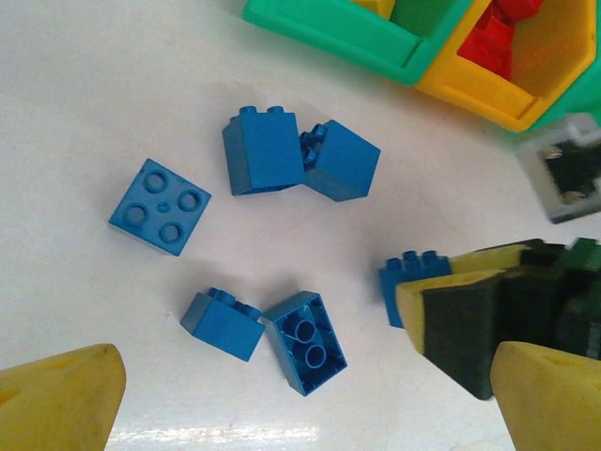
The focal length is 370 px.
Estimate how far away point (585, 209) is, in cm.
14.1
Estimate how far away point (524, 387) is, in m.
0.08
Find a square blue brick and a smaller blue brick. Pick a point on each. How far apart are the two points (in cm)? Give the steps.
Square blue brick: pixel (264, 154), depth ≈ 18.8 cm
Smaller blue brick: pixel (222, 321), depth ≈ 17.4 cm
Difference in the image plane ≈ 8.3 cm
Depth difference = 18.8 − 17.4 = 1.4 cm
Distance = √(difference in the image plane² + depth difference²) = √(8.3² + 1.4²) = 8.4 cm
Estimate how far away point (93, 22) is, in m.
0.18
